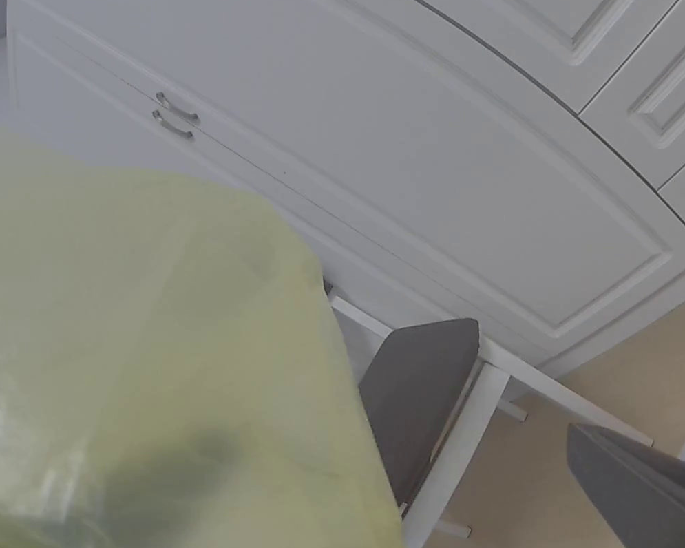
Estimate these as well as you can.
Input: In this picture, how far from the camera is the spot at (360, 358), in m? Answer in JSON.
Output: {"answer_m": 0.938}
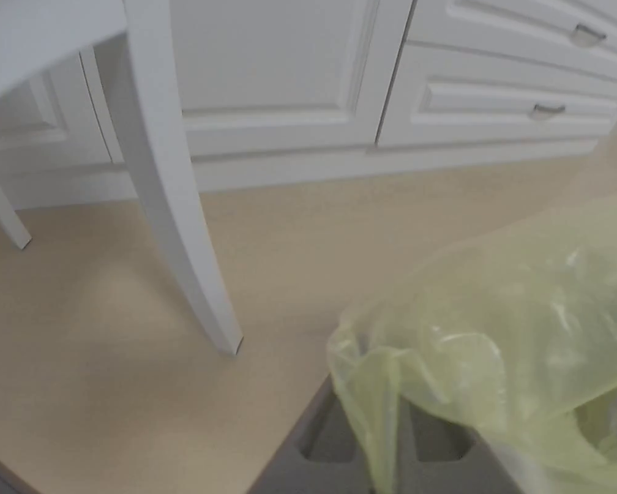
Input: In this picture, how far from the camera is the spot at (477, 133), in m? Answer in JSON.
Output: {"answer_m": 0.518}
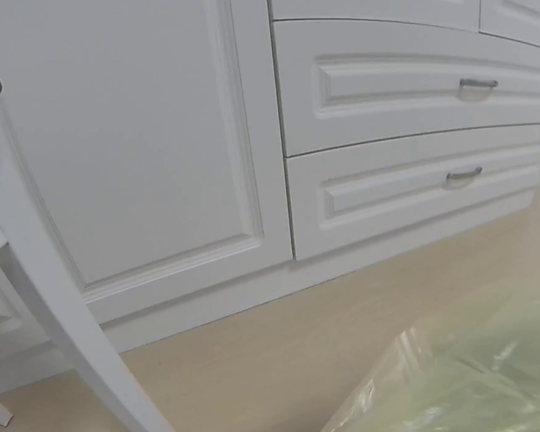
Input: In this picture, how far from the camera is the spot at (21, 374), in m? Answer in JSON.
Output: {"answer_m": 0.437}
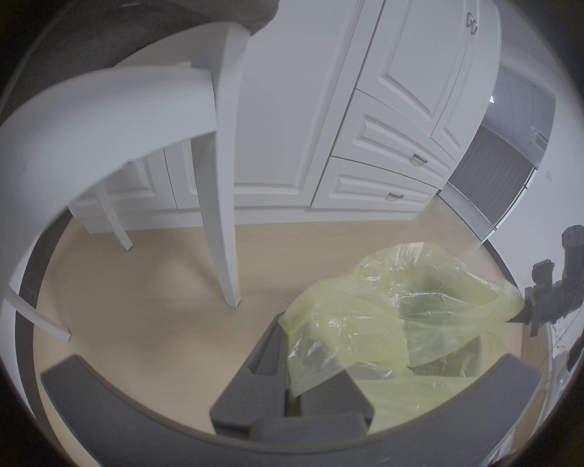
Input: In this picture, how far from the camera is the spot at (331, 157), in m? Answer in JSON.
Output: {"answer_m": 0.395}
